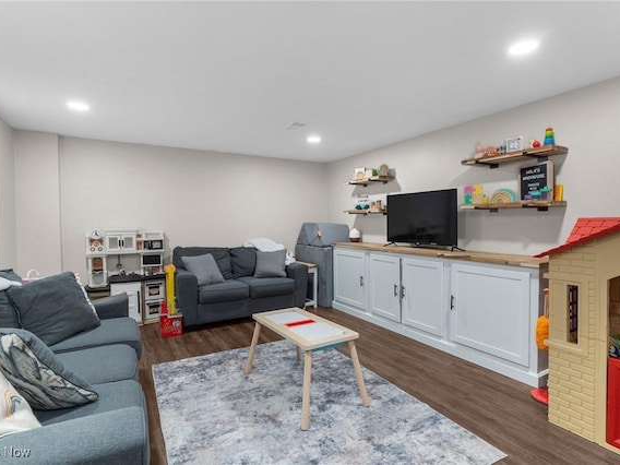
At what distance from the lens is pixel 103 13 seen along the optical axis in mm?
1782

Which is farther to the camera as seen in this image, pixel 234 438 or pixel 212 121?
pixel 212 121

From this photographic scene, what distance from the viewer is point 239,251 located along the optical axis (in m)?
5.00

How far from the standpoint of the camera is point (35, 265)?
13.3 feet

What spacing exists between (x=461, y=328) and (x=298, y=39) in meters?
2.79

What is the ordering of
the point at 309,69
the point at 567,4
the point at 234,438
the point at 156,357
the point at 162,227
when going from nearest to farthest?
the point at 567,4 → the point at 234,438 → the point at 309,69 → the point at 156,357 → the point at 162,227

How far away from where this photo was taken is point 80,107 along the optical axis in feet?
10.5

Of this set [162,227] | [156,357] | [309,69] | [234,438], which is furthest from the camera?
[162,227]

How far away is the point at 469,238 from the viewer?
3606 mm

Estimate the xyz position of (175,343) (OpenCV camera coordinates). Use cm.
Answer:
(-145, 120, 370)

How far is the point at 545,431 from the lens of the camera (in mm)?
2056

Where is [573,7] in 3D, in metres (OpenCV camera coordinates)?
(1.34, -1.14, 1.68)

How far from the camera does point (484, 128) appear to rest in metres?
3.43

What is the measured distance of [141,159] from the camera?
4700mm

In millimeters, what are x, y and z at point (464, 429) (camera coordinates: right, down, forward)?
(956, 1218, 2069)

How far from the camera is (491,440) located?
197cm

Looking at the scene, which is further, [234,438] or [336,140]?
[336,140]

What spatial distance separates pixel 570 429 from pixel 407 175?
3.07 metres

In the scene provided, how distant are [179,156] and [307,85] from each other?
292 centimetres

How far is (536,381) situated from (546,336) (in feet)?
1.48

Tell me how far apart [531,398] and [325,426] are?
1.54 m

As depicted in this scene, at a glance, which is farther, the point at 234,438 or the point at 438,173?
the point at 438,173

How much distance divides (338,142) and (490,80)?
2.23 m
